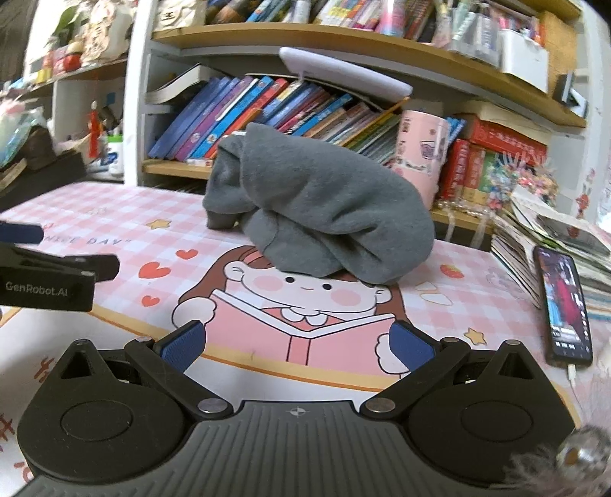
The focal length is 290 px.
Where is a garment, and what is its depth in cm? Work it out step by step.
Pixel: (321, 214)
Edge pixels: (303, 274), (339, 146)
Size in the image = sqrt((339 - 303)^2 + (274 - 146)^2) = 133 px
Physical size: about 13.0 cm
Depth = focal length * physical size / size in the image = 290 * 13.0 / 133 = 28.3 cm
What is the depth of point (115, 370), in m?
0.072
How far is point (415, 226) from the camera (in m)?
0.250
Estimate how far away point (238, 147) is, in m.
0.273
